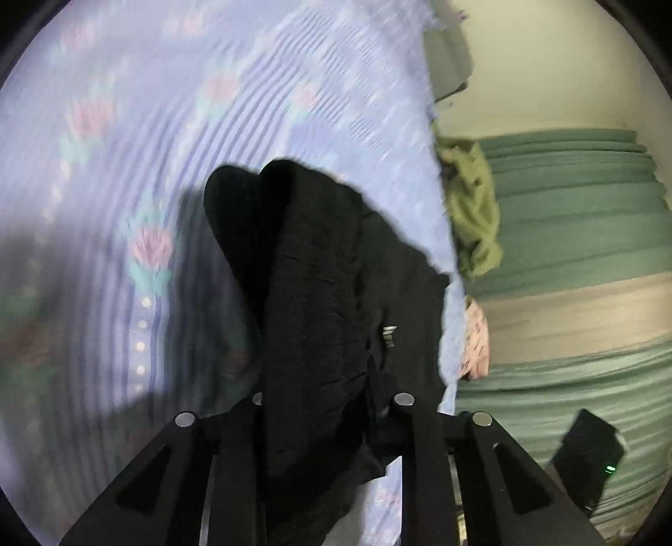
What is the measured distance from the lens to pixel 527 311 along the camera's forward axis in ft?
4.100

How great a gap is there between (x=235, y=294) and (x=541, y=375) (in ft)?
5.341

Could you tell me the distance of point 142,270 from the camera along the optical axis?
0.070 m

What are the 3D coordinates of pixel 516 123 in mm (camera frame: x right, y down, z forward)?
(1484, -1312, 1385)

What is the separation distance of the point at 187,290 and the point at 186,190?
0.038m

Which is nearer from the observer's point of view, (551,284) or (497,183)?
(551,284)

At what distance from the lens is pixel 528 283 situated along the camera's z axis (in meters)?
1.269

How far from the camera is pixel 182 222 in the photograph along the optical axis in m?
0.082

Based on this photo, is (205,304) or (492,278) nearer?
(205,304)

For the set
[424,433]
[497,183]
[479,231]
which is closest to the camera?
[424,433]

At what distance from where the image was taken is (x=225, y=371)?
0.308 ft

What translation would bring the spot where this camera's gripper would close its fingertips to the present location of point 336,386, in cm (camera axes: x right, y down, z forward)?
(0.1, 0.1, -4.4)

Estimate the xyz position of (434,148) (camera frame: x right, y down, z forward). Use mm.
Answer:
(351, -476, 754)

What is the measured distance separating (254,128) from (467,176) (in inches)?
29.75

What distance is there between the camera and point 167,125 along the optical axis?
0.233 ft

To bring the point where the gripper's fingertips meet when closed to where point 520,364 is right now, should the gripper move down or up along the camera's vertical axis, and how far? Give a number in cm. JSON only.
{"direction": "down", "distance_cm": 42.4}

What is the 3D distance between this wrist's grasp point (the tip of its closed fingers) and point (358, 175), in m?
0.142

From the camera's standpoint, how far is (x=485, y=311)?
4.660 feet

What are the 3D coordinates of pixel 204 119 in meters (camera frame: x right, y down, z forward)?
(-0.055, -0.071, 0.084)

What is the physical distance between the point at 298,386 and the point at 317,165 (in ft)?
0.422

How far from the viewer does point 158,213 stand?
0.242ft

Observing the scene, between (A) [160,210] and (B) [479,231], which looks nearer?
(A) [160,210]

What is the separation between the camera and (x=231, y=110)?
9.4 centimetres

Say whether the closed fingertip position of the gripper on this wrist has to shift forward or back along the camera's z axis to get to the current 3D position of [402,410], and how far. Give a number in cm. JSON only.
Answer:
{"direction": "back", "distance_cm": 5.9}

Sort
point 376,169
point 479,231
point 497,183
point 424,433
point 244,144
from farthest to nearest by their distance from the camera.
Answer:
point 497,183
point 479,231
point 376,169
point 244,144
point 424,433

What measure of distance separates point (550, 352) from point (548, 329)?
5.51 inches

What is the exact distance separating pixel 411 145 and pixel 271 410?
454mm
